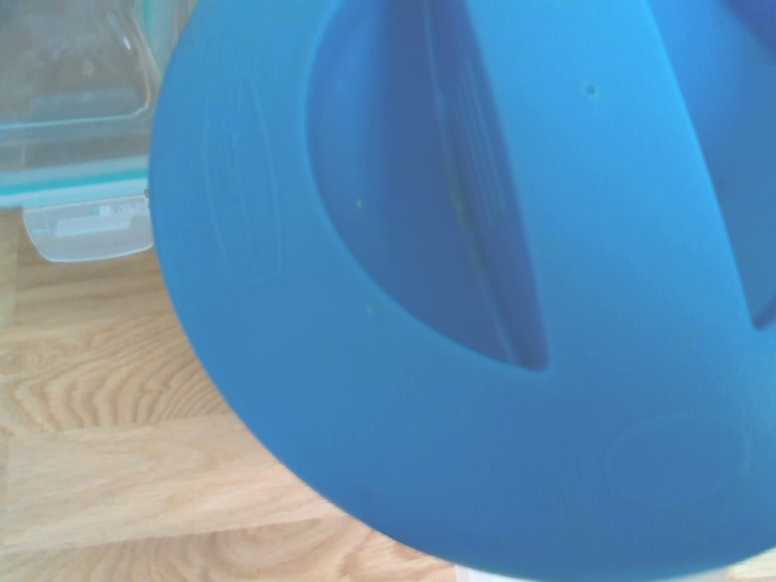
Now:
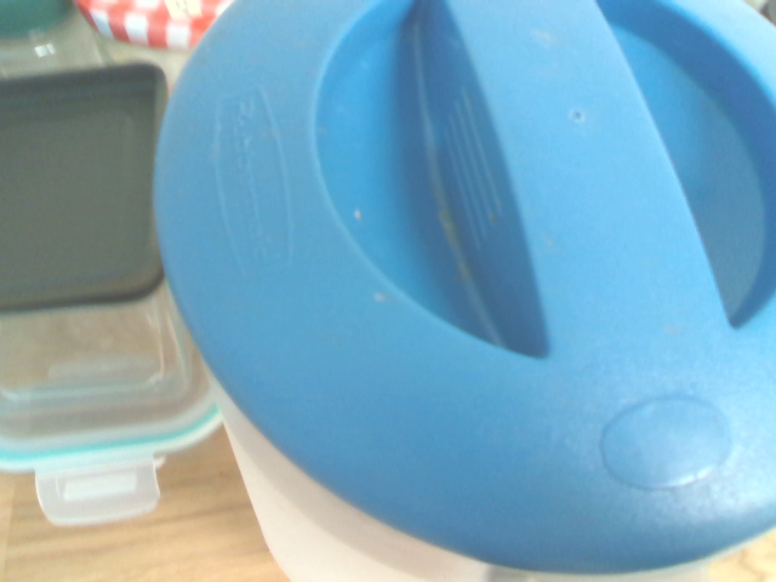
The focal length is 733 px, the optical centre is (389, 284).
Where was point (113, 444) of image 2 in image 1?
[98, 179]
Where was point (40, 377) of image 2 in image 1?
[18, 109]
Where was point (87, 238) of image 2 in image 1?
out of view
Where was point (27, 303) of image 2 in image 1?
out of view
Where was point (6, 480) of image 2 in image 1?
[9, 227]
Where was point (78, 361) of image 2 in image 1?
[57, 93]
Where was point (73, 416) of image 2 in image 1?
[55, 150]
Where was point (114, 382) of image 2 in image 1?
[97, 115]
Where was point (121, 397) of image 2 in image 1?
[106, 130]
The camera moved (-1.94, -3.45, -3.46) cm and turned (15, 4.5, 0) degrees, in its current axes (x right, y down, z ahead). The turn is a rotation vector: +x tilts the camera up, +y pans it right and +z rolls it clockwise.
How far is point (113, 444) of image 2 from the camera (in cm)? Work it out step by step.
In image 1: (98, 179)
Lens distortion: small
Corrected for the turn = (98, 179) rotated by (-15, -4.5, 0) degrees = (30, 372)
Parallax in x = 30 - 113 = -83 px
Pixels from centre = 30 - 389 = -359 px
Depth = (focal length × move right - pixels from centre × move ahead) / parallax = (733 × (-1.94) - (-359) × (-3.46)) / (-83) = (-1422.02 - 1242.14) / (-83) = -2664.16 / (-83) = 32.1 cm
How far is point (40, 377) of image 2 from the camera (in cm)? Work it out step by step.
In image 1: (18, 109)
Lens distortion: small
Corrected for the turn = (18, 109) rotated by (-15, -4.5, 0) degrees = (-46, 301)
Parallax in x = -46 - 40 = -86 px
Pixels from centre = -46 - 389 = -435 px
Depth = (focal length × move right - pixels from centre × move ahead) / parallax = (733 × (-1.94) - (-435) × (-3.46)) / (-86) = (-1422.02 - 1505.1) / (-86) = -2927.12 / (-86) = 34.0 cm
